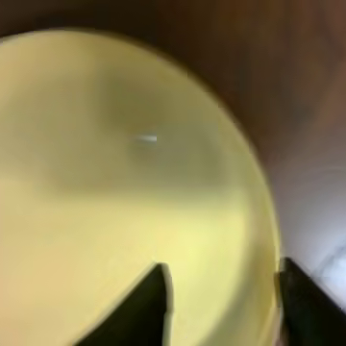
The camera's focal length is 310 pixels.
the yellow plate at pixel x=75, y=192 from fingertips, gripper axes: left by 67 millimetres, up by 0 millimetres and forward by 59 millimetres
